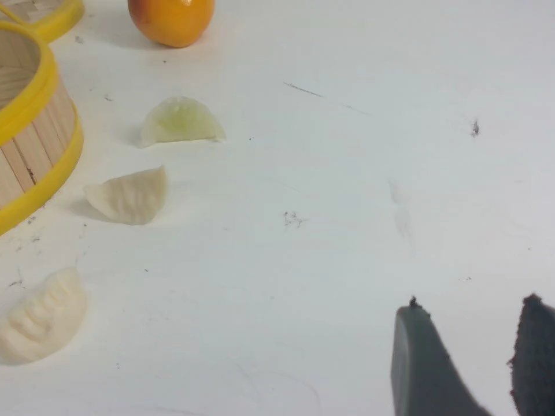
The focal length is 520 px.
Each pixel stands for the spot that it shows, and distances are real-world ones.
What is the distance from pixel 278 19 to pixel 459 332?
380mm

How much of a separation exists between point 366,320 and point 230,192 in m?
0.13

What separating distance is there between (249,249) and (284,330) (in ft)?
0.19

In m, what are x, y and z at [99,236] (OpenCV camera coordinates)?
(-0.108, 0.017, 0.317)

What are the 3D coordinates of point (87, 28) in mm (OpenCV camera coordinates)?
(-198, -187, 548)

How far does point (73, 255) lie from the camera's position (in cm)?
30.7

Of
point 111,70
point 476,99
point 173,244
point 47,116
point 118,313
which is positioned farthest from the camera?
point 111,70

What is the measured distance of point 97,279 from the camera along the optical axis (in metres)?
0.29

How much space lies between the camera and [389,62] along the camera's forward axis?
0.45 metres

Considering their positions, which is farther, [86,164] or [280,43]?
[280,43]

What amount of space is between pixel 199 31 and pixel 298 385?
0.37m

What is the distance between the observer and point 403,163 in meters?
0.35

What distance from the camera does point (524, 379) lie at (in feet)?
0.35

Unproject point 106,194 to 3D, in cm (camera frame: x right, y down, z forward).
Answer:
(-10.7, -0.8, 32.6)

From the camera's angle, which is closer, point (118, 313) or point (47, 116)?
point (118, 313)

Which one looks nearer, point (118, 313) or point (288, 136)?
point (118, 313)

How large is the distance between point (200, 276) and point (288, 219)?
64mm

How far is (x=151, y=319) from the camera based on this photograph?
0.880 ft

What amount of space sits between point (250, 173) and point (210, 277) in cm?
9.2

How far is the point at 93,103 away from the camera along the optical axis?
1.432 ft

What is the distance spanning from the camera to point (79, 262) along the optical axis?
0.30m

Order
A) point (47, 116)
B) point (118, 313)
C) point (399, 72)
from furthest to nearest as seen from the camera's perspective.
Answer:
point (399, 72) > point (47, 116) > point (118, 313)

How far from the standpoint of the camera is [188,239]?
30.9 centimetres
